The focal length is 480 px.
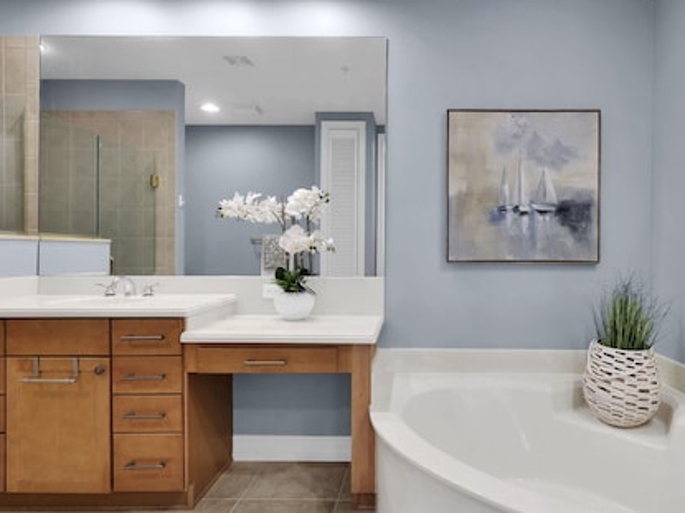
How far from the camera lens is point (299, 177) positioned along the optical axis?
2.55 meters

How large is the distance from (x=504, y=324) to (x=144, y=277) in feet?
6.22

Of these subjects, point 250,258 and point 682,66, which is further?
point 250,258

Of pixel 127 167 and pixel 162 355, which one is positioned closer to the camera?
pixel 162 355

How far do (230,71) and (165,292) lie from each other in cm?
121

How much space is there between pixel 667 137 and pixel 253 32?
6.86ft

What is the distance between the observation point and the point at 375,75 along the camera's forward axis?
244cm

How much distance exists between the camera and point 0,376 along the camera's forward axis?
2229mm

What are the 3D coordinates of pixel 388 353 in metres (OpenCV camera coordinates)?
(0.24, 0.50, 2.46)

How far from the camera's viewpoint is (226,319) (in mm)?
2518

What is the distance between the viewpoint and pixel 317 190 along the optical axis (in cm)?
249

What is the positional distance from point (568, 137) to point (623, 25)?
0.63m

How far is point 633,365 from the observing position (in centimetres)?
182

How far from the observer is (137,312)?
6.97ft

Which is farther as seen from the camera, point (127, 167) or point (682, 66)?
point (127, 167)

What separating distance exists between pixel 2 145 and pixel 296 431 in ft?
6.94

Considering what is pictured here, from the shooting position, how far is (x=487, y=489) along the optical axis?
1288mm

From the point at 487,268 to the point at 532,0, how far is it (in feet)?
4.46

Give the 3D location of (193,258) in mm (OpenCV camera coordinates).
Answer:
(-772, 7, 2645)

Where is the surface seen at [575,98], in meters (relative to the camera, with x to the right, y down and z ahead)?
(1.17, -0.80, 2.30)

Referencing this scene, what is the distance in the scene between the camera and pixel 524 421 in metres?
2.13
